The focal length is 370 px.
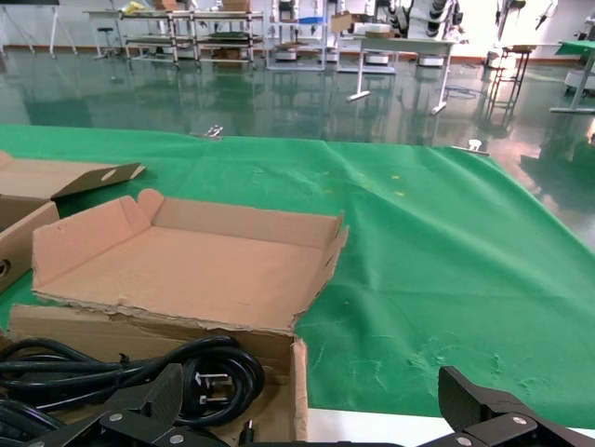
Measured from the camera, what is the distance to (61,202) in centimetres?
47.7

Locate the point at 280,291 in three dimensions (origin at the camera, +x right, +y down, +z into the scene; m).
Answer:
(-0.017, 0.058, 0.323)

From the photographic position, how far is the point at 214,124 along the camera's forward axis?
286.0 centimetres

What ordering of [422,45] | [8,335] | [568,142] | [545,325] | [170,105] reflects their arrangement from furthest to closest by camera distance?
[170,105]
[422,45]
[568,142]
[545,325]
[8,335]

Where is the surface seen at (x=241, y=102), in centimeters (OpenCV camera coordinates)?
(-52.8, -111.2, 330.4)

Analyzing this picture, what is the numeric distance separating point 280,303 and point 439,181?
1.251 feet

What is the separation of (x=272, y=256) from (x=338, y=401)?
166 mm

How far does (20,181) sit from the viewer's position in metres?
0.467

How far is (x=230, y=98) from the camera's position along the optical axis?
3418 mm

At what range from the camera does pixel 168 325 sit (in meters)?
0.274

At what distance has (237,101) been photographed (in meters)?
3.360

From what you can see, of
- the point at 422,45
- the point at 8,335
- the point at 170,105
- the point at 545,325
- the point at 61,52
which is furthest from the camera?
the point at 61,52

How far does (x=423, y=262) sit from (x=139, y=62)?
17.707 feet

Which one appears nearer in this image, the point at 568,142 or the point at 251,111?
the point at 568,142

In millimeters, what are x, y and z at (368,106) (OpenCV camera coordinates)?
(602, -1033, 3164)

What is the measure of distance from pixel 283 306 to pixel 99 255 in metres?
0.209

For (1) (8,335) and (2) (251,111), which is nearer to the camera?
(1) (8,335)

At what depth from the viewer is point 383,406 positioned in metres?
0.260

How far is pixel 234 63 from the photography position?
4.707m

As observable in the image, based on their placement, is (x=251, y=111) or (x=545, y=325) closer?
(x=545, y=325)

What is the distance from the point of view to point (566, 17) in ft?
13.000

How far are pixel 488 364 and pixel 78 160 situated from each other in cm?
67.2

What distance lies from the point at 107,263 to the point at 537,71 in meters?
5.342
